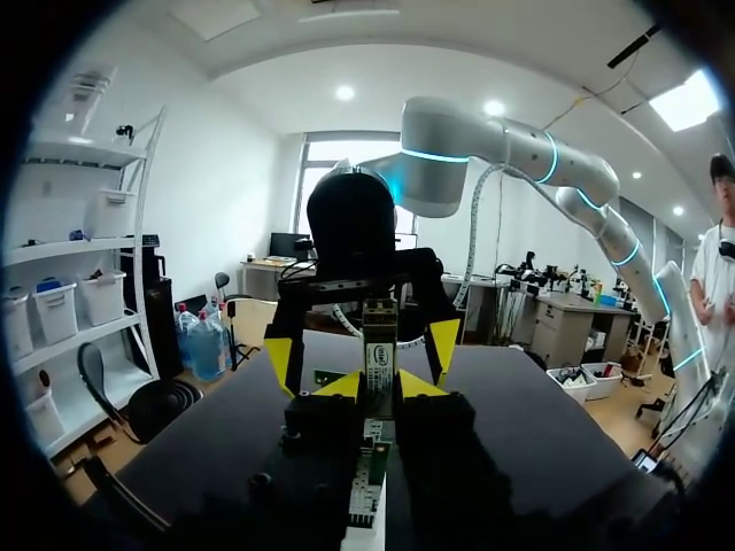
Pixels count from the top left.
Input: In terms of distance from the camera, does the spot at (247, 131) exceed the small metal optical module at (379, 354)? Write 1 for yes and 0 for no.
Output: 1
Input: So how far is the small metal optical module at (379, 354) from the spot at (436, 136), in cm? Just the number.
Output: 25.8
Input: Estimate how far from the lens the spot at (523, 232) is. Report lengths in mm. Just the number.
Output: 2637
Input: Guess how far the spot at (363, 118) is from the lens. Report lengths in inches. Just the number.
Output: 97.1
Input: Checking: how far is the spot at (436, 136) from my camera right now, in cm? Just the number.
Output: 24.5
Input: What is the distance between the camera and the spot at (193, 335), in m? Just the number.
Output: 1.310
